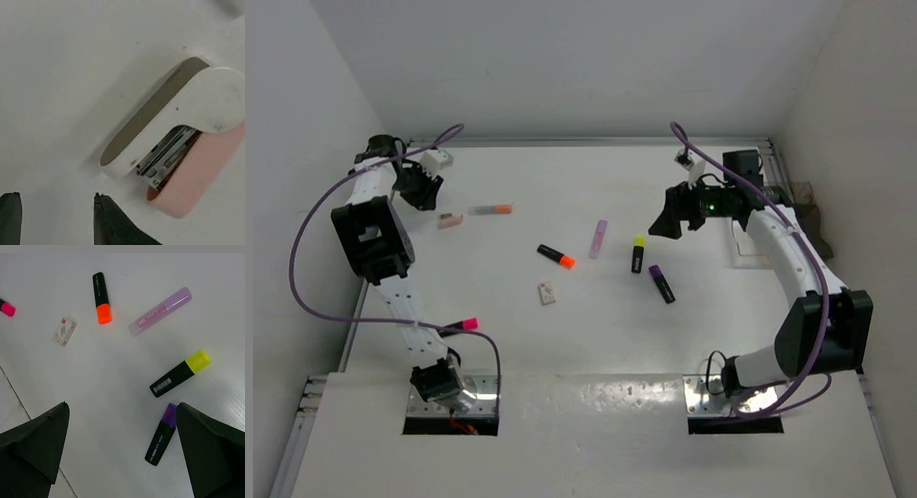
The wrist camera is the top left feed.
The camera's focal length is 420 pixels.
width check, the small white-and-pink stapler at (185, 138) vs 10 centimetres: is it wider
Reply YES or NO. NO
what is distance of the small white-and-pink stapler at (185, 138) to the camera around 16.1 centimetres
